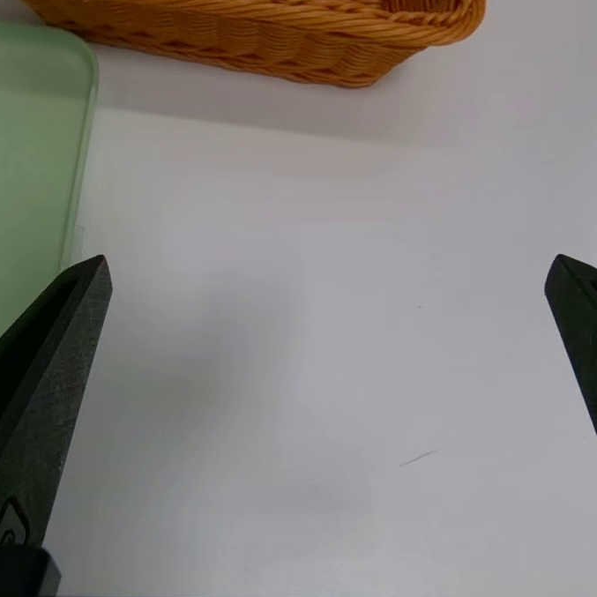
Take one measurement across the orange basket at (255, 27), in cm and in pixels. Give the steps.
Physical span ~ 24.2 cm
Edge pixels: (74, 33), (473, 33)
Apparent span = 473 - 74 = 399 px
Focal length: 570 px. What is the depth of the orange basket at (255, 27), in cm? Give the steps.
Depth = focal length * physical span / apparent span = 570 * 24.2 / 399 = 34.6 cm
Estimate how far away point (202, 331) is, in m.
0.318
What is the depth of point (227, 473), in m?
0.294
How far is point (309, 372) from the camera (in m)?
0.318
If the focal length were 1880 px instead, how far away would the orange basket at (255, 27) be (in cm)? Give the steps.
Depth = focal length * physical span / apparent span = 1880 * 24.2 / 399 = 114.0 cm
